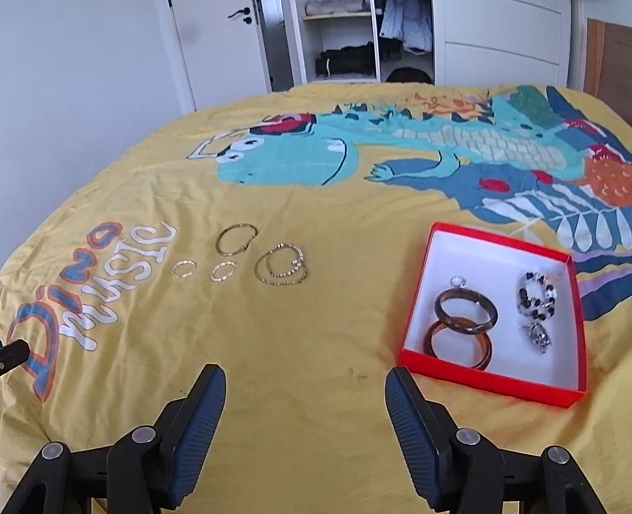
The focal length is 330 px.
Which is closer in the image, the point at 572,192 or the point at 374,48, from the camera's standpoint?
the point at 572,192

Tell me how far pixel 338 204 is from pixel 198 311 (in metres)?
0.28

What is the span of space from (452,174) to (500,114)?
52.0 centimetres

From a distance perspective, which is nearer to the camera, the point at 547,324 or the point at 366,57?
the point at 547,324

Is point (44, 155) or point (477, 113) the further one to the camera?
point (44, 155)

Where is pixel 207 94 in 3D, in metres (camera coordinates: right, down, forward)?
(-0.771, -1.200, 2.104)

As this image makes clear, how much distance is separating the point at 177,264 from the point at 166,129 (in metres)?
0.97

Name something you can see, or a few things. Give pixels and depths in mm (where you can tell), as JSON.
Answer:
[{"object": "black-and-white bead bracelet", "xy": [535, 295]}, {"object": "red tray", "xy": [426, 292], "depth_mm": 375}]

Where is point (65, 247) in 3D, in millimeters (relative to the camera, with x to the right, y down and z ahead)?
(-546, -35, 569)

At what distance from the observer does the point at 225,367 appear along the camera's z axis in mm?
323

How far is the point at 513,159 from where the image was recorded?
23.90 inches

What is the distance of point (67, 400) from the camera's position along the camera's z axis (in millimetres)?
286

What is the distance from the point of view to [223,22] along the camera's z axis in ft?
5.27

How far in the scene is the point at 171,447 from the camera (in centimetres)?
6.5

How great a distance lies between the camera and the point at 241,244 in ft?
1.61

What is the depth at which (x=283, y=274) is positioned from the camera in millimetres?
426

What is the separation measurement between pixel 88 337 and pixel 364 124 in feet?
2.56

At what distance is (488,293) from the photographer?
1.185ft
